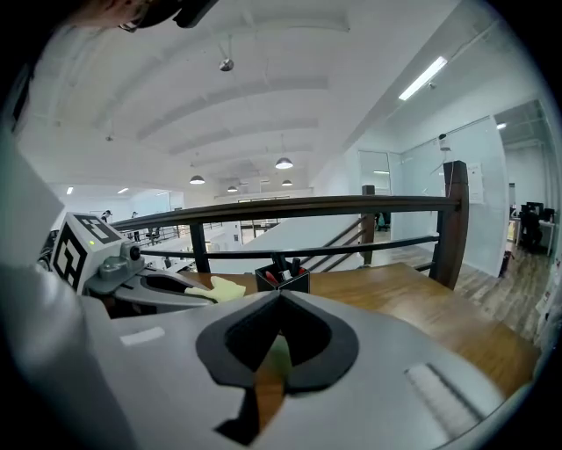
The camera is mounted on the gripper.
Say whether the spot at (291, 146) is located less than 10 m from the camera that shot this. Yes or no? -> yes
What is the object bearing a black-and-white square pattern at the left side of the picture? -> A white block with printed fiducial markers
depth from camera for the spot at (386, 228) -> about 4.34 m
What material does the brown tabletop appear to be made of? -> The brown tabletop appears to be made of wood.
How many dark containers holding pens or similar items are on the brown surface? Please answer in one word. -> One
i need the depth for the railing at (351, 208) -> about 0.52 m
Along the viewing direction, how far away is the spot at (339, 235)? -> about 2.08 m
